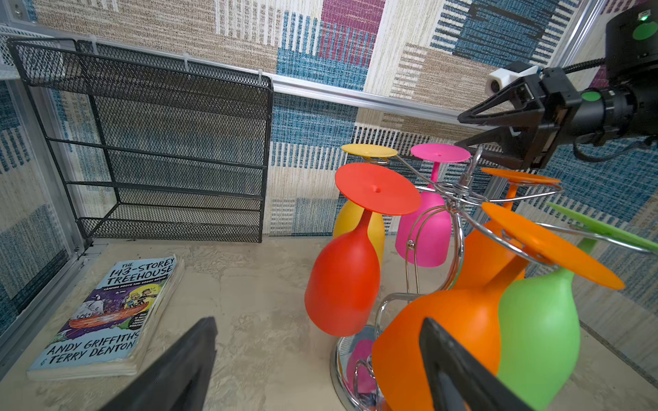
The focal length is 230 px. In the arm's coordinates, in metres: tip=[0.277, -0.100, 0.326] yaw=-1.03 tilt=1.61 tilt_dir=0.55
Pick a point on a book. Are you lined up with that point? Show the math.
Book: at (99, 344)
Spot straight below the gripper: below the picture
Offset right in the picture ~ -0.265 m
Offset up in the picture ~ 0.150 m
Picture right, in the arm's axes = (cos(yaw), sin(yaw)) = (cos(-1.03), sin(-1.03)) = (0.515, -0.857)
Picture up, in the arm's axes = (-sin(yaw), cos(yaw)) = (0.857, 0.515)
Move = offset right * picture right + offset up * picture up = -0.265 * (0.515, -0.857) + 0.150 * (0.857, 0.515) = (-0.008, 0.304) m
Target = tip + move = (0.277, -0.100) + (-0.008, 0.304) = (0.269, 0.204) m
Length of the move = sqrt((-0.008)**2 + 0.304**2) = 0.304 m
Lined up (within 0.02 m)? 0.304 >= 0.02, so no
